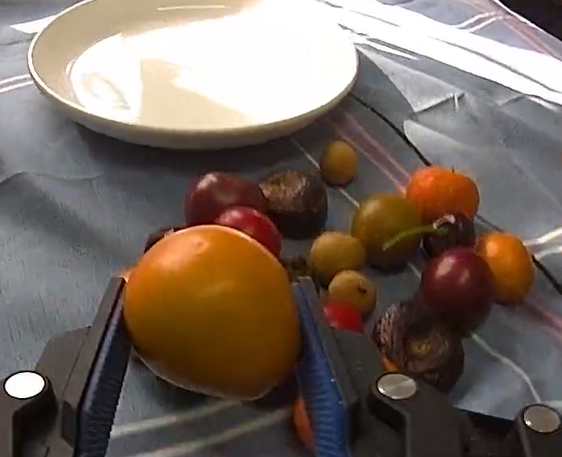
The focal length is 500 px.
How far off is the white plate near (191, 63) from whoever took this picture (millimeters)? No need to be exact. 383
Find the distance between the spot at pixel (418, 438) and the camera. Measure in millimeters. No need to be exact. 70
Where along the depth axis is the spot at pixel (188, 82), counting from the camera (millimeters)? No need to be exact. 361
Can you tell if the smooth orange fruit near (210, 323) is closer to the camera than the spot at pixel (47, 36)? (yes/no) yes
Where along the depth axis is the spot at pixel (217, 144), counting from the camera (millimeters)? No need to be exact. 292
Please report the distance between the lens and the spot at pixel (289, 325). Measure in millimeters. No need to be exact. 103
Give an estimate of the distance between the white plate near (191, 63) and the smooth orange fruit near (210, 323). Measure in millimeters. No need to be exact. 331
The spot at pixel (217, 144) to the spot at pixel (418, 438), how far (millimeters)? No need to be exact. 244
